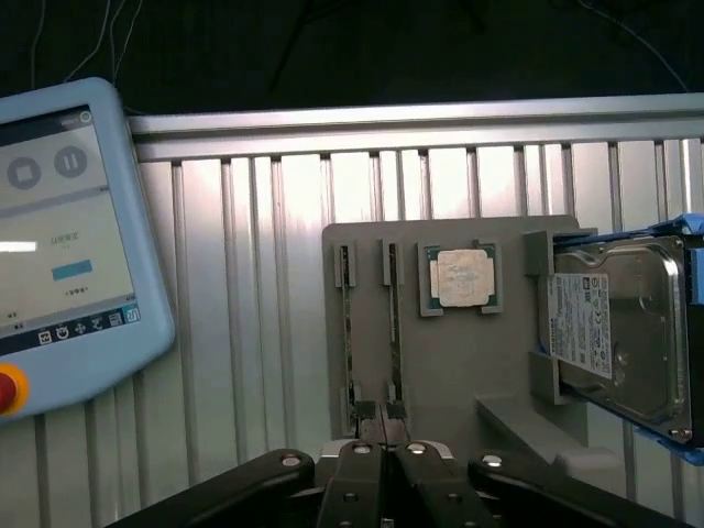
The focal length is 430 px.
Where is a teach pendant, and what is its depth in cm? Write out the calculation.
Pixel: (66, 243)
Edges: (87, 79), (87, 398)
Size in the image = 398 - 79 = 319 px
True size: about 23.1 cm
Depth = focal length * true size / size in the image = 430 * 23.1 / 319 = 31.1 cm
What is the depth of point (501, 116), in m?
0.355
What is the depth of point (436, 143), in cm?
35.3
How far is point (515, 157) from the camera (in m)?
0.358
